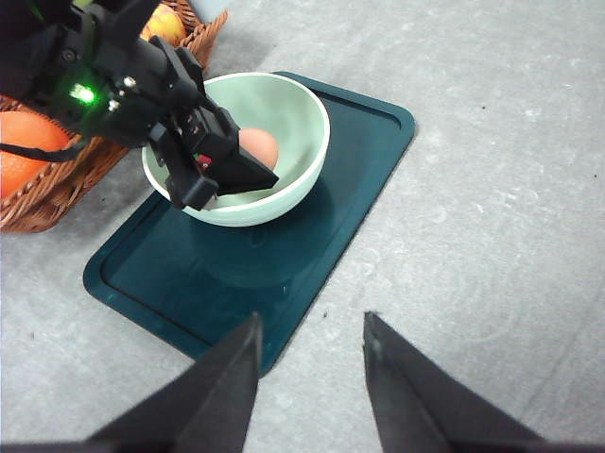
Roughly how much farther back than the point at (181,395) is the point at (530,48)?
about 33.8 centimeters
Let me know the depth of the point at (447,83).
about 40.2 centimeters
Tell me the distance between the point at (530,48) and the point at (372,43).
about 15.3 centimeters
Say how much deeper the point at (372,43) sits than the point at (274,427).
about 18.7 centimeters
